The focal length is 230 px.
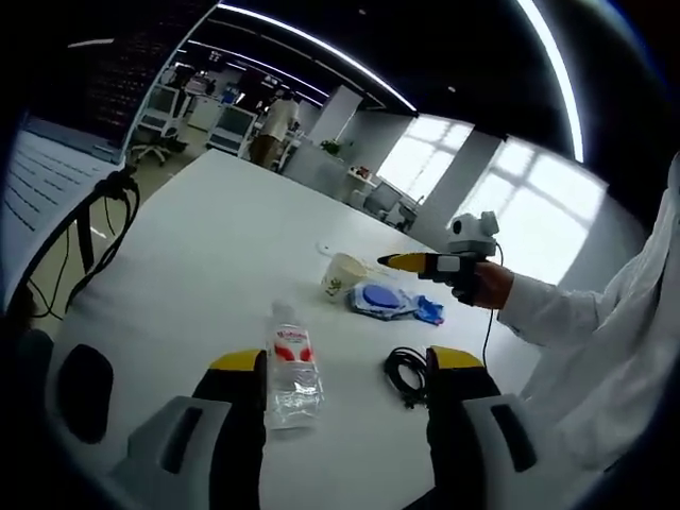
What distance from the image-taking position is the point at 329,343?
0.338 meters

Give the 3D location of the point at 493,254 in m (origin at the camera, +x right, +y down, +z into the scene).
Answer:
(0.232, 0.003, 0.300)

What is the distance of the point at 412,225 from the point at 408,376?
3234 millimetres

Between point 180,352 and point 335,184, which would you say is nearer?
point 180,352

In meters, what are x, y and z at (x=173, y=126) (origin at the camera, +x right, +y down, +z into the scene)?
(-2.066, -1.498, 1.738)

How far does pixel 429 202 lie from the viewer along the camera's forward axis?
3.287 meters

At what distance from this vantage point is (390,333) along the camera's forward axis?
1.486ft

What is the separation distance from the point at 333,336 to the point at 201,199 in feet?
1.446

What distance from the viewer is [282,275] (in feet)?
1.366

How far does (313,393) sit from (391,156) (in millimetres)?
4914

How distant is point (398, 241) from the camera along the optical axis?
1.196m

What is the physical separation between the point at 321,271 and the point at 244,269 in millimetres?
188

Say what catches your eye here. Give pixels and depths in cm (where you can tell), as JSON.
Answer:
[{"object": "water bottle", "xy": [292, 367]}, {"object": "white table", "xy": [202, 244], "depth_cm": 34.4}]

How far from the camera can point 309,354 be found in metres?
0.235

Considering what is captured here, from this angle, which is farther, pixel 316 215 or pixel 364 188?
pixel 364 188

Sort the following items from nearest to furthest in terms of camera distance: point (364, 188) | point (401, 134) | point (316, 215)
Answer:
point (316, 215) < point (364, 188) < point (401, 134)

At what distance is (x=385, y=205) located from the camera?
3254 mm

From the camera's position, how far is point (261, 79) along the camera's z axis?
2286 millimetres
